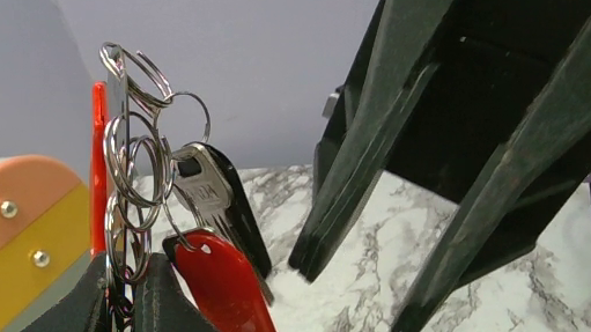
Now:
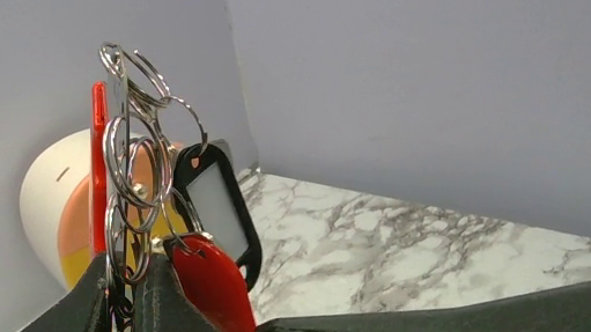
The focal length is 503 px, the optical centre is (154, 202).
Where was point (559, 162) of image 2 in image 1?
hidden
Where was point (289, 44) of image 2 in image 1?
[133, 48]
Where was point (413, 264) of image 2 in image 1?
[286, 218]
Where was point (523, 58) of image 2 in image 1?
[327, 17]
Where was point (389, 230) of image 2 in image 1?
[261, 196]
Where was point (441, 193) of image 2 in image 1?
[294, 150]
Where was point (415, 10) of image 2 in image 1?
out of view
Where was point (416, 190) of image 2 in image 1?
[278, 156]
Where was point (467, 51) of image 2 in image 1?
[283, 20]
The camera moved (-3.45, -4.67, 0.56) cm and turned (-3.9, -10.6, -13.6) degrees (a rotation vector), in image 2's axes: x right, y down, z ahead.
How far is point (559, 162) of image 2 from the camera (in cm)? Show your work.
Same point in image 1: hidden, so can't triangulate
Depth ~ 64.2 cm
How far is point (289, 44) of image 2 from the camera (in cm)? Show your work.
Same point in image 1: (133, 48)
Lens distortion: small
Corrected for the turn = (133, 48) rotated by (3.9, 10.6, 13.6) degrees = (269, 18)
Parallax in y = 18 - 44 = -26 px
Pixels from centre = 18 - 202 = -184 px
Depth = (focal length * move down - pixels from centre * move ahead) / parallax = (503 * (-4.67) - (-184) * 0.56) / (-26) = (-2349.01 - (-103.04)) / (-26) = -2245.97 / (-26) = 86.4 cm
